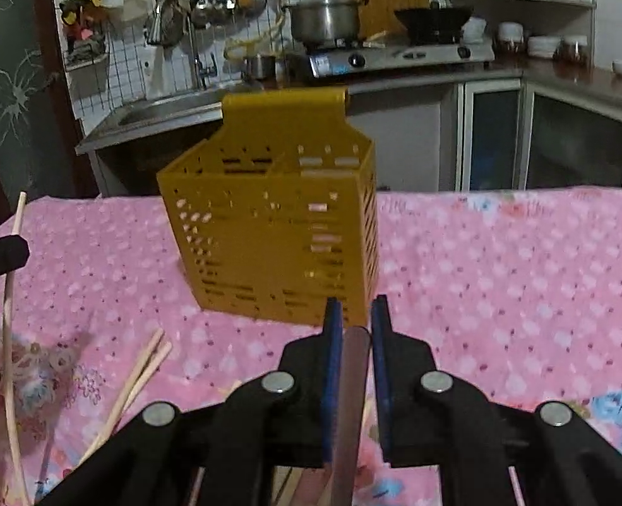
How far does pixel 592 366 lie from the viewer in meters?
0.220

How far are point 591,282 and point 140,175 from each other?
1.151 metres

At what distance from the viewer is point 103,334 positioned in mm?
316

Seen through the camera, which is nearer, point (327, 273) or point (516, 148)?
point (327, 273)

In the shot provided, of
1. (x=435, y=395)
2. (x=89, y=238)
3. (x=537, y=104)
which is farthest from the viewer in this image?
(x=537, y=104)

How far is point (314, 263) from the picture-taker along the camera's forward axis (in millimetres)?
270

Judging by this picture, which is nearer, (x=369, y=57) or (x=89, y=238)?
(x=89, y=238)

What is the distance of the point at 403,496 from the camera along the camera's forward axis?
0.183 metres

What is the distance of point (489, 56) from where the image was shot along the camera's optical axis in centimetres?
117.2

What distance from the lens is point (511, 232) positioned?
366mm

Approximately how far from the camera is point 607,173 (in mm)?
973

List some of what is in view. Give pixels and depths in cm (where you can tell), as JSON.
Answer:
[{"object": "holder", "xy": [284, 227], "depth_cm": 25.9}, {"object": "floral tablecloth", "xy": [543, 284], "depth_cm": 29.9}, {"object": "dark brown utensil handle", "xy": [347, 423]}]

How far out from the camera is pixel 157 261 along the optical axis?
0.401 metres

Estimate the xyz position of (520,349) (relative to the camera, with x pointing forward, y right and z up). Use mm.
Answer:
(250, 150, -75)

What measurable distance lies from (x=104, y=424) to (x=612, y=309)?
41.2 centimetres

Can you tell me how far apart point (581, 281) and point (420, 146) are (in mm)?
1090

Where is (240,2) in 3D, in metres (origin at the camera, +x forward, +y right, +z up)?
(1.225, -0.290, 0.921)

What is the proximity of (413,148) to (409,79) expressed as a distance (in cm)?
27.2
